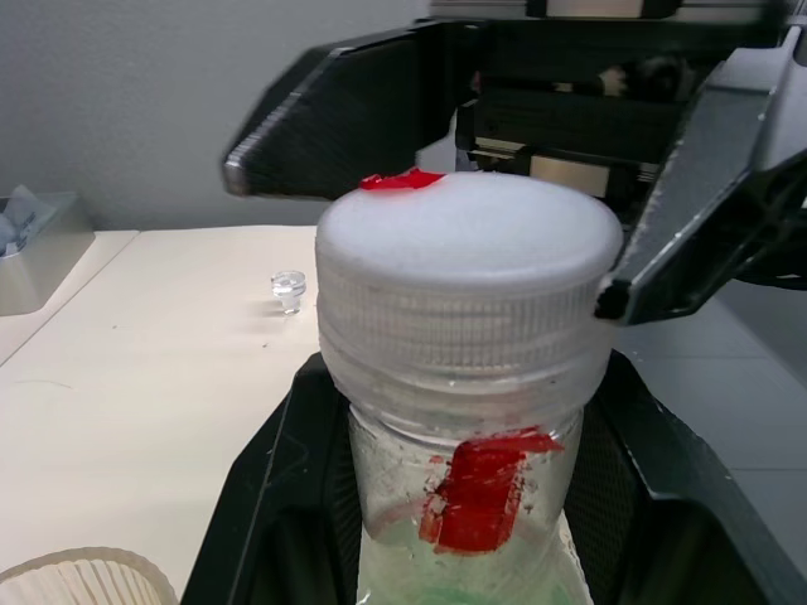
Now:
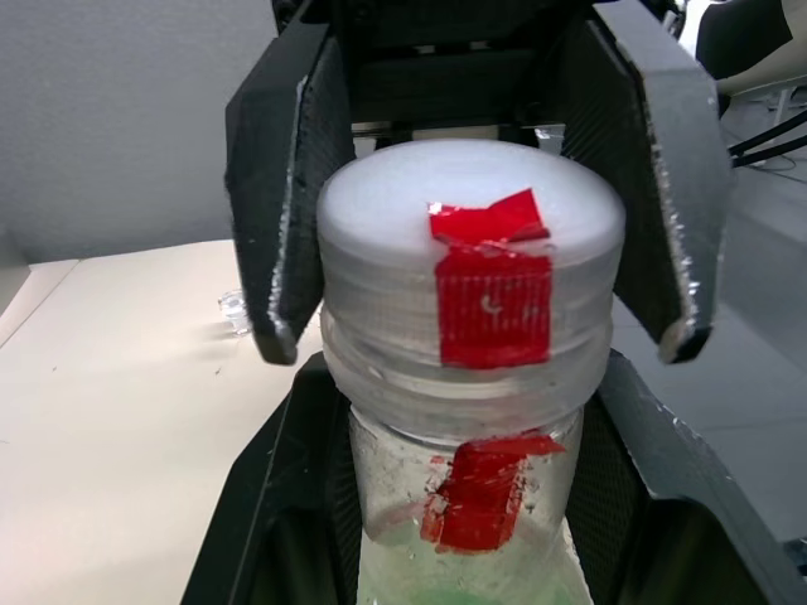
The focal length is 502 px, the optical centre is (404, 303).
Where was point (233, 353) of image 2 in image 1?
[281, 330]
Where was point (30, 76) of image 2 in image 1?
[117, 55]
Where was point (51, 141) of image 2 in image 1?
[127, 118]
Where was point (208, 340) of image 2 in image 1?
[258, 316]
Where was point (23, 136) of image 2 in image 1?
[103, 111]
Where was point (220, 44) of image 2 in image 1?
[293, 37]
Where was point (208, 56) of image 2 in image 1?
[282, 47]
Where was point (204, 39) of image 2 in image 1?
[280, 31]
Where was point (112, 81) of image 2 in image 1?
[190, 65]
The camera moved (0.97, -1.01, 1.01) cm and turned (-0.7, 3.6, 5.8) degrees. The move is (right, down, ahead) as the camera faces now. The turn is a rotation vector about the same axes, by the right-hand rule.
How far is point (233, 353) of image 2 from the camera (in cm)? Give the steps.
Same point in image 1: (281, 330)
Lens distortion: small
Without the rotation = (281, 330) rotated by (0.7, -3.6, -5.8) degrees = (250, 338)
Disparity in x = 250 - 233 = 17 px
Pixels from centre = 250 - 404 = -154 px
Depth = (focal length × move right - pixels from centre × move ahead) / disparity = (502 × 0.97 - (-154) × 1.01) / 17 = (486.94 - (-155.54)) / 17 = 642.48 / 17 = 37.8 cm
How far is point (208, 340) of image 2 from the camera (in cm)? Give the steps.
Same point in image 1: (258, 316)
Lens distortion: small
Without the rotation = (258, 316) rotated by (0.7, -3.6, -5.8) degrees = (225, 327)
Disparity in x = 225 - 208 = 17 px
Pixels from centre = 225 - 404 = -179 px
Depth = (focal length × move right - pixels from centre × move ahead) / disparity = (502 × 0.97 - (-179) × 1.01) / 17 = (486.94 - (-180.79)) / 17 = 667.73 / 17 = 39.3 cm
